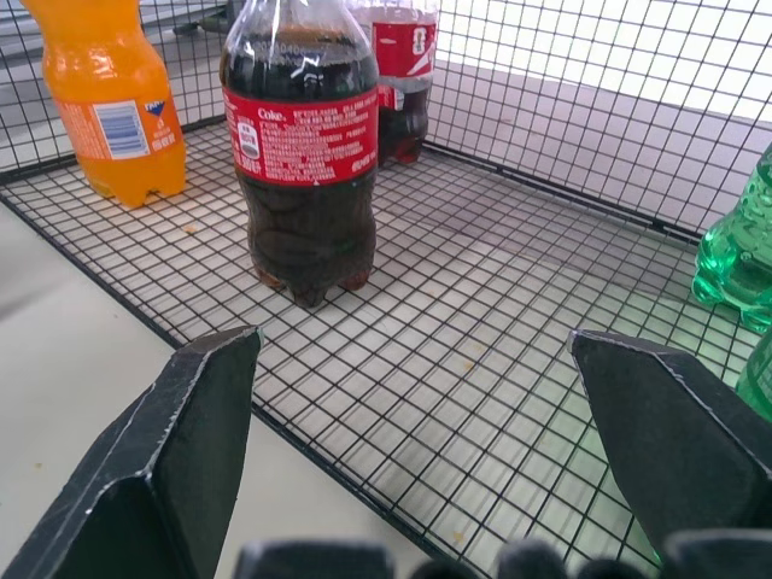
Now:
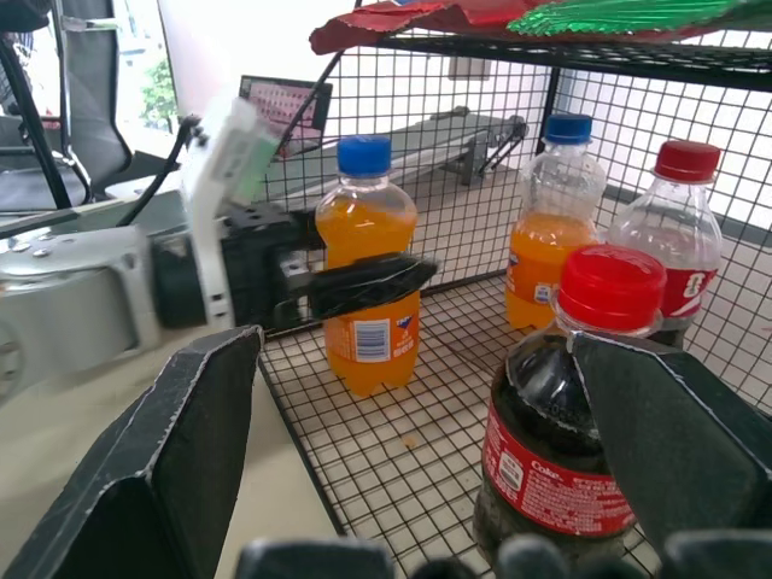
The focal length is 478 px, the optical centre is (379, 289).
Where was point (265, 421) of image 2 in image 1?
[18, 241]
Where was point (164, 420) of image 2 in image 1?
on the gripper
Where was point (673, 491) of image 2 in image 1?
on the gripper
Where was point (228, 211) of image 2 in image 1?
out of view
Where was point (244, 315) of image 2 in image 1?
out of view
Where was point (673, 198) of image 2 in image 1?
out of view
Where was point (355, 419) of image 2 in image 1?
[127, 224]
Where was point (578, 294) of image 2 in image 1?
out of view
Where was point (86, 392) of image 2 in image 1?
out of view
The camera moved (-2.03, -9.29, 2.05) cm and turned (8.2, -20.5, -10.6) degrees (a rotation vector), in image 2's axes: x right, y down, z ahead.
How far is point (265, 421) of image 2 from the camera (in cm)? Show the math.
Match in image 1: (18, 241)
Lens distortion: small
With the camera's turn undone = (18, 241) rotated by (-8.2, 20.5, 10.6) degrees = (244, 272)
Shift in y = 272 − 421 = -149 px
Pixels from centre = 272 − 289 = -17 px
Depth = (focal length × move down − pixels from centre × move ahead) ÷ shift = (478 × (-9.29) − (-17) × 2.05) ÷ (-149) = (-4440.62 − (-34.85)) ÷ (-149) = -4405.77 ÷ (-149) = 29.6 cm
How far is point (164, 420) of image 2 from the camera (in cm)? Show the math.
Match in image 1: it moves with the camera, so can't triangulate
Depth by eye ≈ 6.2 cm
